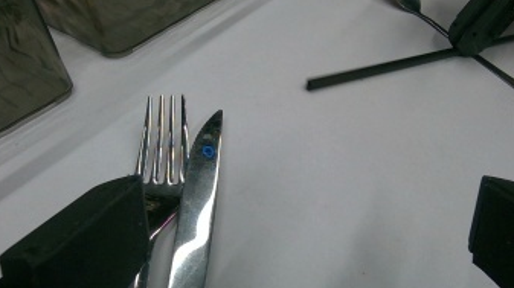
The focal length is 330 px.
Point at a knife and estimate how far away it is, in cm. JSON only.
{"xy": [188, 279], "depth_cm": 12.0}
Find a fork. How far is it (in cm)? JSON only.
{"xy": [163, 189], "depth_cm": 14.5}
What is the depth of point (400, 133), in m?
0.187
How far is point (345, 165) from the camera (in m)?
0.168
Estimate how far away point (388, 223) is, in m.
0.150
